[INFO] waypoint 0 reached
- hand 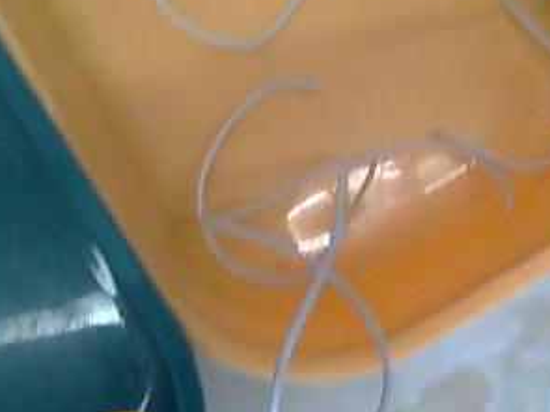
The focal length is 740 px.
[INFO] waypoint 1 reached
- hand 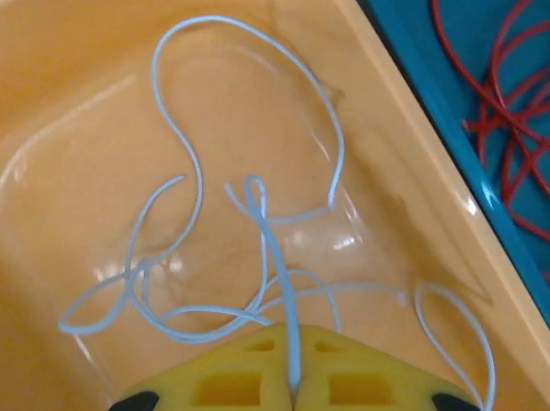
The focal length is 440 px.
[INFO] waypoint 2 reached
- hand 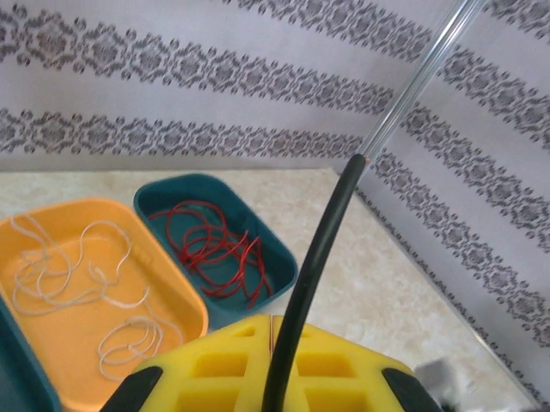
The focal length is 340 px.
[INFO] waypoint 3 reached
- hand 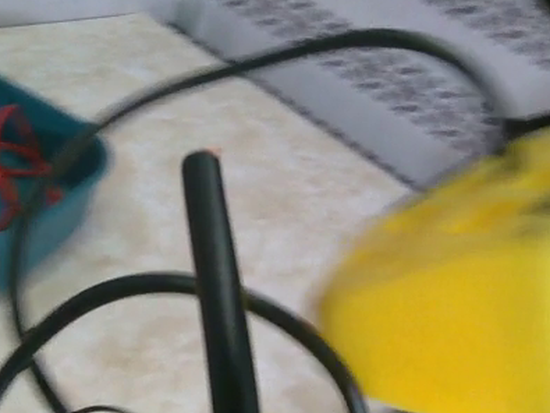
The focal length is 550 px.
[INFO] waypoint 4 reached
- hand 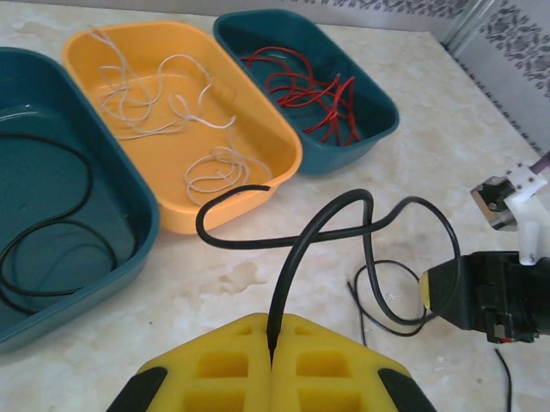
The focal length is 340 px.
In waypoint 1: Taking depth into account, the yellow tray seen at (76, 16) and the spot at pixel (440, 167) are 4.7 in apart.
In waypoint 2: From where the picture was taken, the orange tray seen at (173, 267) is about 16.1 in away.
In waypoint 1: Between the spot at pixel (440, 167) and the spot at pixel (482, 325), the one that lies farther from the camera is the spot at pixel (482, 325).
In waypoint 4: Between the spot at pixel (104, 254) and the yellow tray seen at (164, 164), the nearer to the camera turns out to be the spot at pixel (104, 254).
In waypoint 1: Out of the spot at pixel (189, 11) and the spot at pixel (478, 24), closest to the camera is the spot at pixel (189, 11).
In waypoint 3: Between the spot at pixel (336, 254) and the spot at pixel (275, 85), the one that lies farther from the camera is the spot at pixel (275, 85).
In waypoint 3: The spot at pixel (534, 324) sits 2.7 in from the camera.
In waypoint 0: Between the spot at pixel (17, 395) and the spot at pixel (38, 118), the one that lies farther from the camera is the spot at pixel (17, 395).
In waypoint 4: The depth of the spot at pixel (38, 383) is 9.2 in.
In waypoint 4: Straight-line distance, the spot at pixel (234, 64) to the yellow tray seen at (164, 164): 5.3 in.
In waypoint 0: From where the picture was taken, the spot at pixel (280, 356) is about 6.8 in away.
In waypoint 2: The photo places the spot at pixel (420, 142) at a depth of 30.7 in.
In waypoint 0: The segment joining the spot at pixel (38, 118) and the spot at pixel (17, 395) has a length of 4.0 in.
